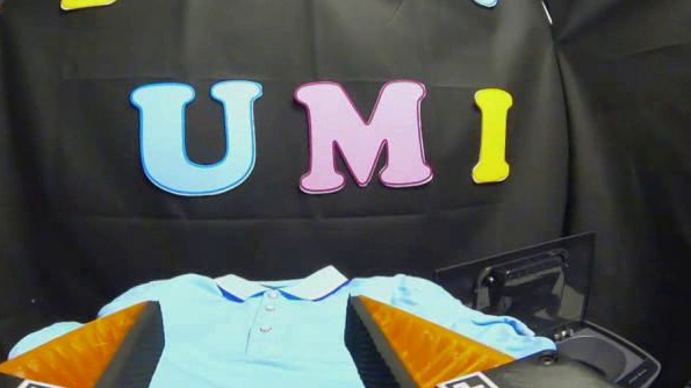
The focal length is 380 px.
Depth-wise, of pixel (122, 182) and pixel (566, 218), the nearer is pixel (122, 182).
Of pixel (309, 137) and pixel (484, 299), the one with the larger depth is pixel (309, 137).
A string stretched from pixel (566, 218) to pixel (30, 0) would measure 188.8 cm.
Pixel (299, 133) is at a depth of 91.6 cm.
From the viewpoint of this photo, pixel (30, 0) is 64.4 cm away.
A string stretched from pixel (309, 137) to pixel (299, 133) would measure 2.9 cm.
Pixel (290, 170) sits 91.6 cm from the camera.
